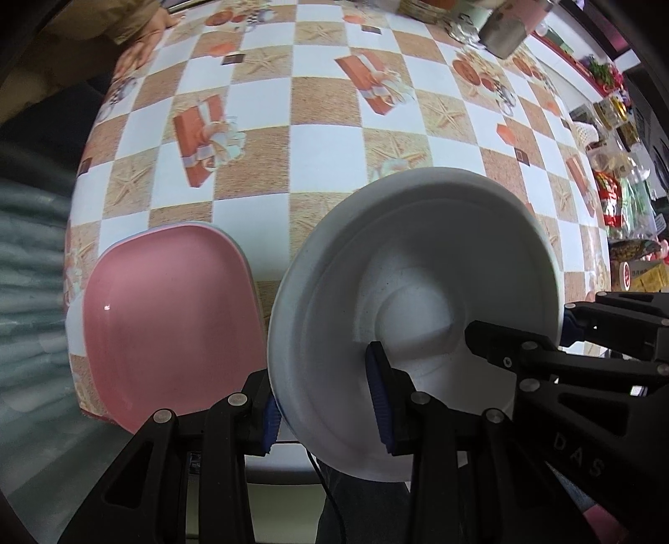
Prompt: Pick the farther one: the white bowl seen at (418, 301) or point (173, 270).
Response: Point (173, 270)

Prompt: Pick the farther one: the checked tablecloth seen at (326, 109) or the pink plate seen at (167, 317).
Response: The checked tablecloth

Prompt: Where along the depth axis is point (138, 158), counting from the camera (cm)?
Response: 17.9 cm

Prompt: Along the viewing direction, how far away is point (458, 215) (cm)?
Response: 9.7 cm

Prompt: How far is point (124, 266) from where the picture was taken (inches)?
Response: 6.0 in

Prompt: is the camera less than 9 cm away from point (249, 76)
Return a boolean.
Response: False

